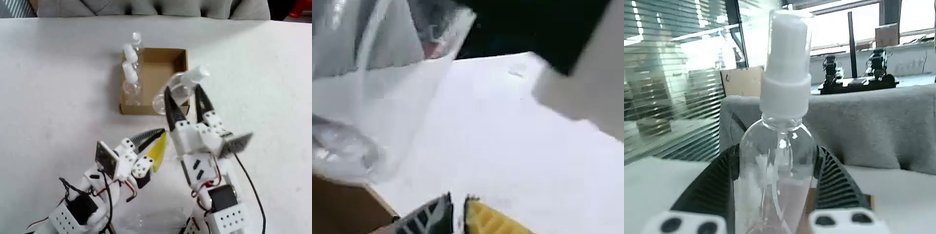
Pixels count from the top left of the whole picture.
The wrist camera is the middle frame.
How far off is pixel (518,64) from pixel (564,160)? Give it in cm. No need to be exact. About 29 centimeters.
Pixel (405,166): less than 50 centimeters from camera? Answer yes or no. Yes.
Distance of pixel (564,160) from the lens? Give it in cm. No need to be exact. About 46 centimeters.
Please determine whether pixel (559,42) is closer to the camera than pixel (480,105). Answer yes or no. Yes.
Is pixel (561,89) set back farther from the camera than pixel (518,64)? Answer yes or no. No.
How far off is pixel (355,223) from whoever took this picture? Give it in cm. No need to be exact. About 29 centimeters.
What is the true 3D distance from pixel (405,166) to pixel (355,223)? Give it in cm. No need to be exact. About 12 centimeters.
